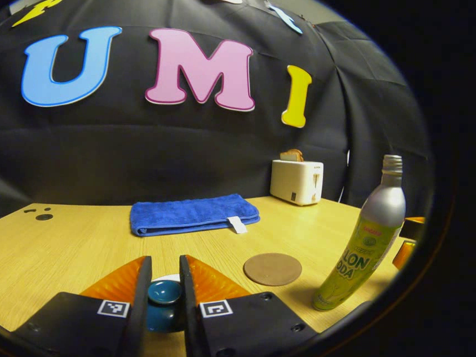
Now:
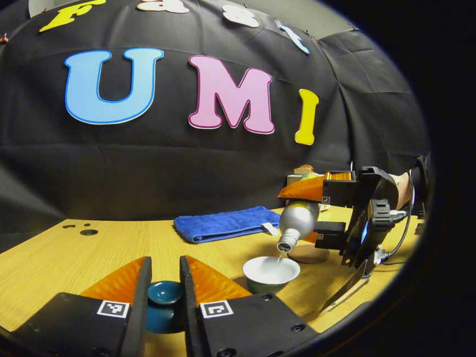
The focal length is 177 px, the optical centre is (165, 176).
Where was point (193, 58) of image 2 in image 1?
[155, 31]
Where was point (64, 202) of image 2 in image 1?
[29, 187]
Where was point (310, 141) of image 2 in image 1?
[301, 124]
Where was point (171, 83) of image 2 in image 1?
[128, 58]
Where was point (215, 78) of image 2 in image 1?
[180, 49]
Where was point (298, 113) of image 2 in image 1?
[285, 91]
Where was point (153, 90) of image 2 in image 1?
[106, 66]
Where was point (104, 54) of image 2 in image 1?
[61, 38]
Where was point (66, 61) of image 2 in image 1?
[26, 50]
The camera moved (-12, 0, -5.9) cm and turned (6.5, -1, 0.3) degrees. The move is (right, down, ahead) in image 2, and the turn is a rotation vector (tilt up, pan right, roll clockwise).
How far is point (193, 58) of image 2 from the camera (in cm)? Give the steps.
Match in image 1: (155, 31)
Lens distortion: too large to triangulate
Depth by eye ~ 47.0 cm
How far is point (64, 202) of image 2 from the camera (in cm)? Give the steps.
Match in image 1: (29, 187)
Lens distortion: too large to triangulate
Depth by eye ~ 54.2 cm
